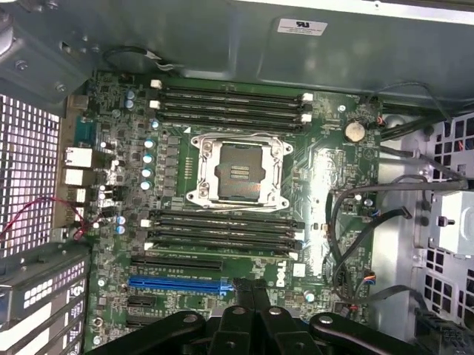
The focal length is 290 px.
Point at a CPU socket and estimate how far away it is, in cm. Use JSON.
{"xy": [241, 166], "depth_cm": 29.6}
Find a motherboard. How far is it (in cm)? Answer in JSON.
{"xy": [208, 194], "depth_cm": 29.2}
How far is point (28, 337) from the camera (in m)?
0.207
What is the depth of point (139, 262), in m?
0.286
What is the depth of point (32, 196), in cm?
22.8
